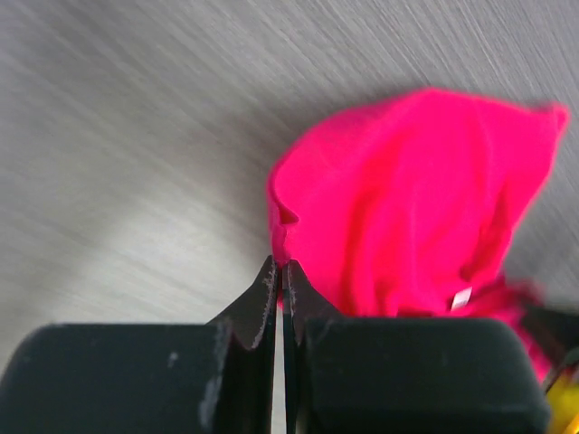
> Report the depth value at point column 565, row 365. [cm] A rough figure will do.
36
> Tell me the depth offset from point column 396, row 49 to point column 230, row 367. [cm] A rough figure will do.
-25
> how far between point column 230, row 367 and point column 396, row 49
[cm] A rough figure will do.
31
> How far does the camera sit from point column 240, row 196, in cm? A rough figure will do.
27
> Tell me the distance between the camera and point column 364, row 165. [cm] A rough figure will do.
30
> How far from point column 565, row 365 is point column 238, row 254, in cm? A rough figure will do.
35
